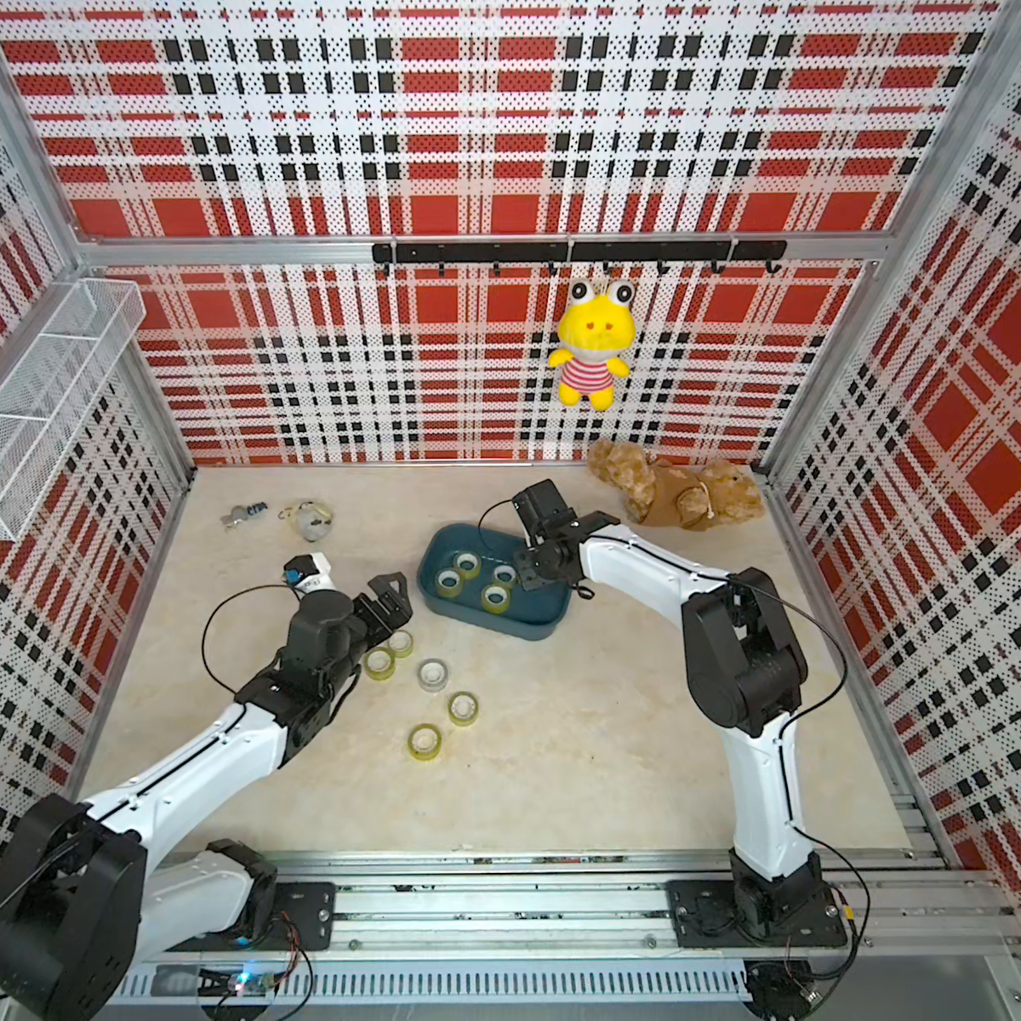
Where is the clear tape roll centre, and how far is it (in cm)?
(432, 674), 95.3 cm
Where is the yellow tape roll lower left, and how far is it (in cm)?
(424, 743), 89.0 cm
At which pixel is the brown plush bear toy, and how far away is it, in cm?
(653, 494), 107.9 cm
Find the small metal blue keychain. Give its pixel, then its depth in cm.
(239, 515), 114.5 cm
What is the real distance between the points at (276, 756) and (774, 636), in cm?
47.8
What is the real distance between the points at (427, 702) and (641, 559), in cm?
42.6
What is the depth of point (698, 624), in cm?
55.7
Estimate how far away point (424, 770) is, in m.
0.866
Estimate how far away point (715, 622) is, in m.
0.559
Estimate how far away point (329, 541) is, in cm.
111.5
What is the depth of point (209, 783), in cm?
51.1
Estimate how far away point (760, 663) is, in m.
0.571
